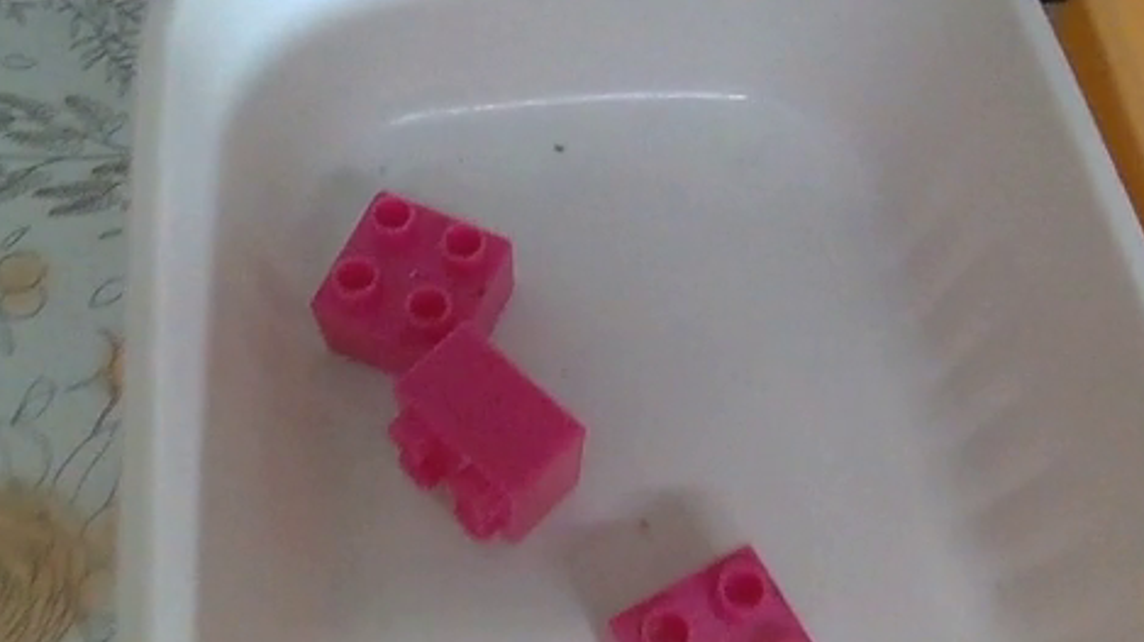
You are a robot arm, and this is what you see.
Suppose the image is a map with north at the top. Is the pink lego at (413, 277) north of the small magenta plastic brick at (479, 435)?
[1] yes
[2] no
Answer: 1
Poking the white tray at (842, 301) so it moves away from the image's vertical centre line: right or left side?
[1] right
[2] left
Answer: 2
